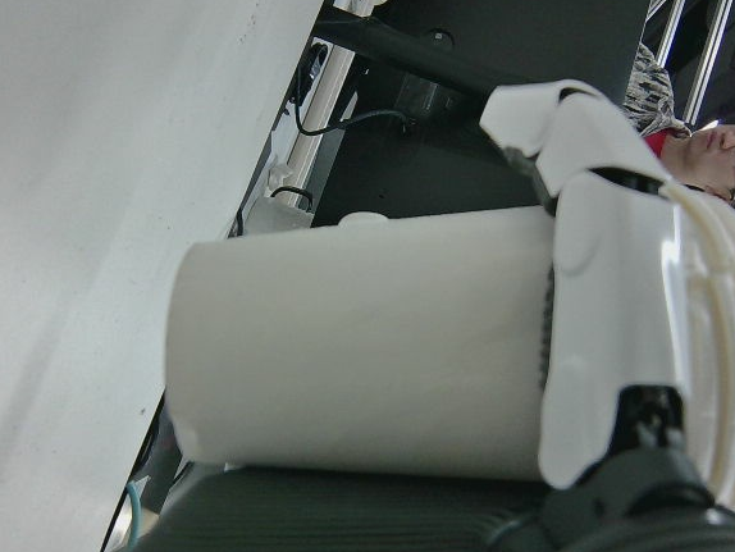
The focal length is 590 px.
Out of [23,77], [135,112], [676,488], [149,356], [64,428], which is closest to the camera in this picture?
[676,488]

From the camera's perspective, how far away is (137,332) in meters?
0.360

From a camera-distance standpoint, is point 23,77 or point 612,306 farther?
point 23,77

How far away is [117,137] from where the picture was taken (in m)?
0.256

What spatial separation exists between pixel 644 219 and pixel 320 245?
0.193 feet

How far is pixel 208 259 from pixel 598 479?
8.3 cm

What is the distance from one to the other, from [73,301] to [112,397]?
4.23 inches

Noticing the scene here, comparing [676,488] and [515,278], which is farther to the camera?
[515,278]

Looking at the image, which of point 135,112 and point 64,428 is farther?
point 64,428

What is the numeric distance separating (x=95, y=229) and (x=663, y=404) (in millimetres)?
248

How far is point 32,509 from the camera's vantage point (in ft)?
1.005

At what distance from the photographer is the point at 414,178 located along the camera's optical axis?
2.328ft

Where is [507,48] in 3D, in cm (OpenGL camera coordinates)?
(17.6, 28.6, -74.1)

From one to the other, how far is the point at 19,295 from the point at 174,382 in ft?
0.490

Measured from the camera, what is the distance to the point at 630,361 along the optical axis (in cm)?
8.5

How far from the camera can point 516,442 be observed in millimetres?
102

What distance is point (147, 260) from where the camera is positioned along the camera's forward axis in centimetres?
33.6

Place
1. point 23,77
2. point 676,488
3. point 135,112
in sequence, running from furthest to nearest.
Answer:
point 135,112, point 23,77, point 676,488

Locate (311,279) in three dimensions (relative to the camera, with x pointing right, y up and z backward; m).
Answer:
(-0.011, -0.001, -0.113)

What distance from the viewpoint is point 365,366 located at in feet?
0.355

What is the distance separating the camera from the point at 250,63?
14.96 inches

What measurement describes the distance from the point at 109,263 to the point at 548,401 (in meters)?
0.252

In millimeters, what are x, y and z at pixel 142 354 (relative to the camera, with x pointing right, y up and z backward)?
(-143, -50, -381)
